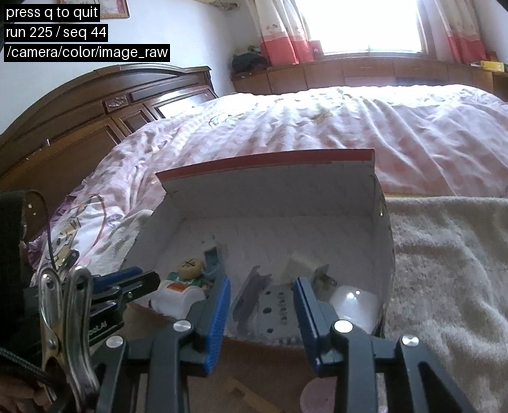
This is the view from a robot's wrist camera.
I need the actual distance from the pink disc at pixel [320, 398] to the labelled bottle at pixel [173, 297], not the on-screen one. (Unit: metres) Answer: Approximately 0.153m.
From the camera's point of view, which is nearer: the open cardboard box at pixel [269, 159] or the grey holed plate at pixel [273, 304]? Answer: The grey holed plate, by the look of it.
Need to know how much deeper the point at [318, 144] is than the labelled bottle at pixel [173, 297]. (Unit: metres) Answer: Estimated 0.203m.
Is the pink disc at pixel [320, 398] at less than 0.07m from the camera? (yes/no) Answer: no
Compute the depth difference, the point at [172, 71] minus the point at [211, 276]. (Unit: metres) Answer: It's 1.171m deeper.
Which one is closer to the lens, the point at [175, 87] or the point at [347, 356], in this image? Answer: The point at [347, 356] sits closer.
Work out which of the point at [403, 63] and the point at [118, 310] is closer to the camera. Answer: That would be the point at [118, 310].
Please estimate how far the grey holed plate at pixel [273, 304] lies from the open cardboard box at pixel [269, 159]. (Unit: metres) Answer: 0.141m
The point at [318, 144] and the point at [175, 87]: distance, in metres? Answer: The distance is about 1.515m.
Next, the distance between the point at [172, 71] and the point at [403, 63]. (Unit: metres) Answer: Roughly 2.044m in a straight line.
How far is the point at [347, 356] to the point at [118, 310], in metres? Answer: I'd say 0.137m.
